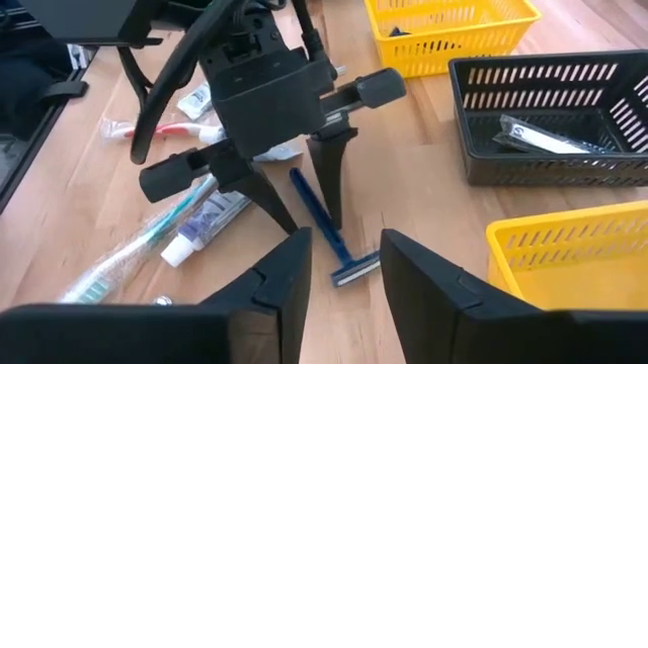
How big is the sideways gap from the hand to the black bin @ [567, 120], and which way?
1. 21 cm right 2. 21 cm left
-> 1
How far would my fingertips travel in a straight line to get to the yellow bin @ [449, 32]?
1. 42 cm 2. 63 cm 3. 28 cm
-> 3
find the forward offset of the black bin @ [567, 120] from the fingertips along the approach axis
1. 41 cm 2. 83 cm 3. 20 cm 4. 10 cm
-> 3
